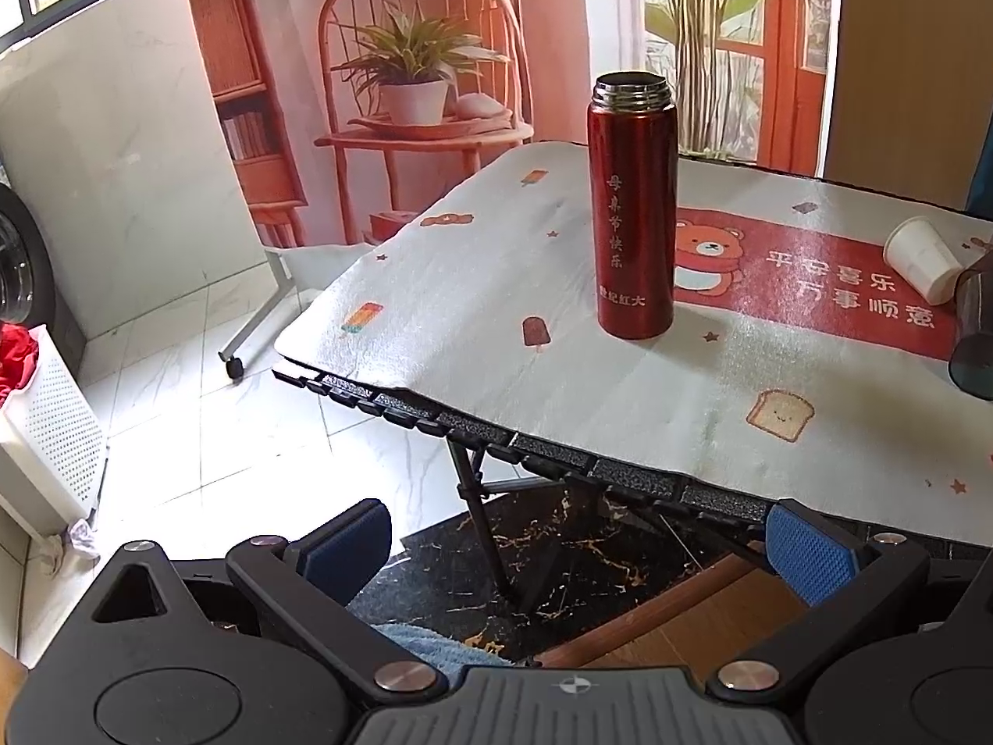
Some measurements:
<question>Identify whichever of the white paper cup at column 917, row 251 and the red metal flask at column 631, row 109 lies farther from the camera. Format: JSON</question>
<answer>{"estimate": "white paper cup"}</answer>
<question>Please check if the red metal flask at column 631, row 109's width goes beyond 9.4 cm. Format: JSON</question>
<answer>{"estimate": false}</answer>
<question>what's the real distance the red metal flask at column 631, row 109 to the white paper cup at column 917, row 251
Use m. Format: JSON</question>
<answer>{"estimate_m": 0.306}</answer>
